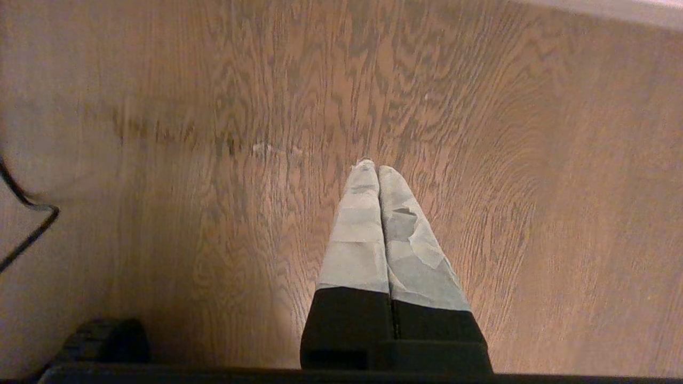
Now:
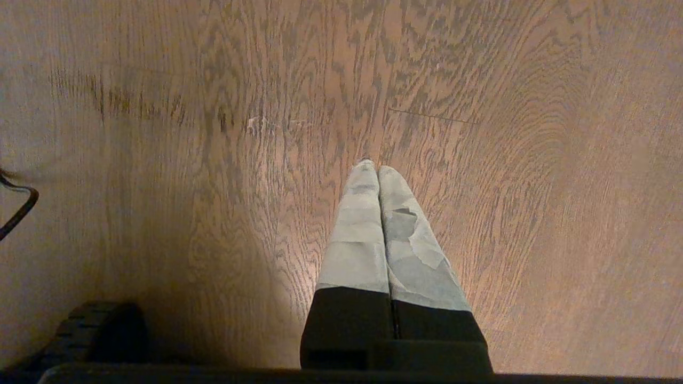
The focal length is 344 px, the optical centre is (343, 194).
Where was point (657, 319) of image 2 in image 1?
[647, 336]
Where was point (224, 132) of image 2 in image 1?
[232, 156]
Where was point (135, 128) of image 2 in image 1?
[150, 152]
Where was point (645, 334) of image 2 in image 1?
[638, 352]
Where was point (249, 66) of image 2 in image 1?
[257, 97]
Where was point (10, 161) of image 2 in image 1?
[31, 183]
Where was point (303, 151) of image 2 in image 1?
[304, 173]
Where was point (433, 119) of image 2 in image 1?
[423, 144]
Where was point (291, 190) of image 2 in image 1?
[293, 210]
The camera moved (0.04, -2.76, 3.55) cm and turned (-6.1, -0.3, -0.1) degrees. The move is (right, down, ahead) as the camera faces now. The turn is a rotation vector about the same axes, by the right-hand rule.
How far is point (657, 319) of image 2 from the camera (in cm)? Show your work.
Same point in image 1: (647, 336)
Lens distortion: small
Without the rotation = (647, 336) rotated by (6.1, 0.3, 0.1) degrees = (639, 296)
Disparity in y = 296 - 319 = -23 px
Pixels from centre = 296 - 194 = 102 px
Depth = (focal length · move down - pixels from centre · move ahead) / disparity = (344 · (-2.76) - 102 · 3.55) / (-23) = (-949.44 - 362.1) / (-23) = -1311.54 / (-23) = 57.0 cm
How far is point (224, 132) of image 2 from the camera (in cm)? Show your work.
Same point in image 1: (232, 156)
Lens distortion: small
Without the rotation = (232, 156) rotated by (6.1, 0.3, 0.1) degrees = (232, 118)
Disparity in y = 118 - 132 = -14 px
Pixels from centre = 118 - 194 = -76 px
Depth = (focal length · move down - pixels from centre · move ahead) / disparity = (344 · (-2.76) - (-76) · 3.55) / (-14) = (-949.44 - (-269.8)) / (-14) = -679.64 / (-14) = 48.5 cm
